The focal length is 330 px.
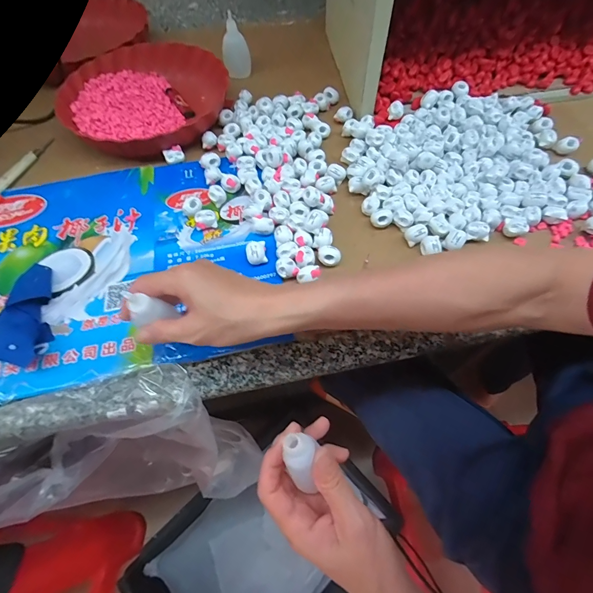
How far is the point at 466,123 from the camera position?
0.451 meters

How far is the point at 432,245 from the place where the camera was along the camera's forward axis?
1.234 feet

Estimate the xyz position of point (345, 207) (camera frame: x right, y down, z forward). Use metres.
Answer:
(0.063, -0.113, 0.426)

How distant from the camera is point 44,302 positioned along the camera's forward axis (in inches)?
14.36

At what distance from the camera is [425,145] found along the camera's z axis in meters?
0.438

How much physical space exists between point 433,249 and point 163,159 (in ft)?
1.239

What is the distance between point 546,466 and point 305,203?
41.7 centimetres

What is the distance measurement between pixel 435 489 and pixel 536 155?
42.9cm

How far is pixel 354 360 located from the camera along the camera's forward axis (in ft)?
1.117

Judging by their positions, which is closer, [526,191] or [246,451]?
[526,191]

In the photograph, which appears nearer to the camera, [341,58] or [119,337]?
[119,337]

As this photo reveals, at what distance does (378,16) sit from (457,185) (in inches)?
8.39

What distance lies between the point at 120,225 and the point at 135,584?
0.753 metres

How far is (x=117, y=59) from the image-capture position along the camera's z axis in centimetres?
53.0

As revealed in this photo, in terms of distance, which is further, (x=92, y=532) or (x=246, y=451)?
(x=92, y=532)

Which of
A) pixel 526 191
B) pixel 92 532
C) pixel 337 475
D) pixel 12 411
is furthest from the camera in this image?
pixel 92 532

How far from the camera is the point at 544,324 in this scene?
0.264m

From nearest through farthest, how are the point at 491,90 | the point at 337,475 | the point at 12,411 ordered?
the point at 337,475, the point at 12,411, the point at 491,90

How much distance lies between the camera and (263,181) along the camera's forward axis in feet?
1.430

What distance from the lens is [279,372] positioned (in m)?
0.336

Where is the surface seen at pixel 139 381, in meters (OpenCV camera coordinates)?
(-0.157, 0.085, 0.333)

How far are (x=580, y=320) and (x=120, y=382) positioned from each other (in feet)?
1.317

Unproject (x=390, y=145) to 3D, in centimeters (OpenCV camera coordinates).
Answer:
(12.5, -20.1, 44.4)
